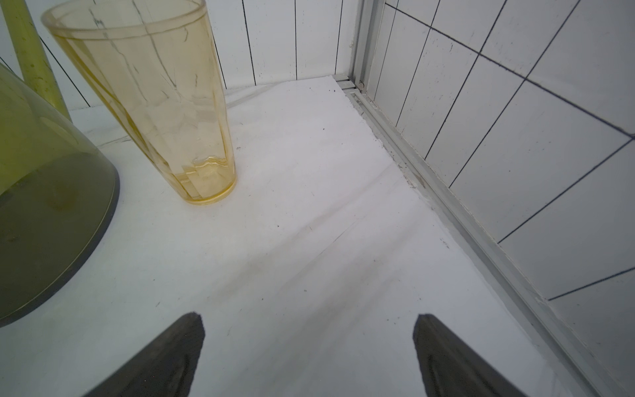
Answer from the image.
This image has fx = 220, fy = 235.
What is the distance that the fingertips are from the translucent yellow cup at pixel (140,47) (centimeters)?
15.6
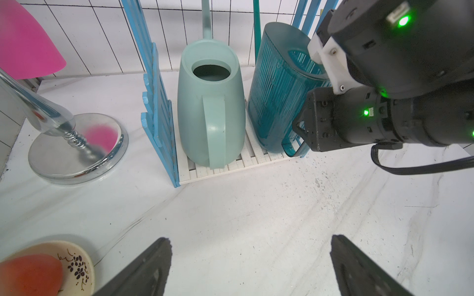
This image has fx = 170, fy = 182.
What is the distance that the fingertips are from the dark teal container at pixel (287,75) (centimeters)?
20.0
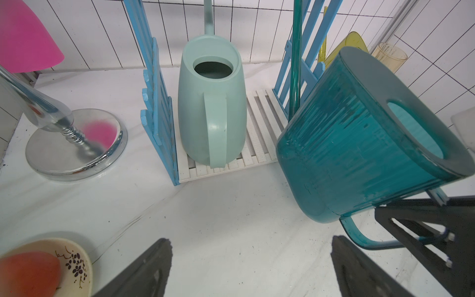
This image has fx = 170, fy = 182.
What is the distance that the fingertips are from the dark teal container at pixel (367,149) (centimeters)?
15.9
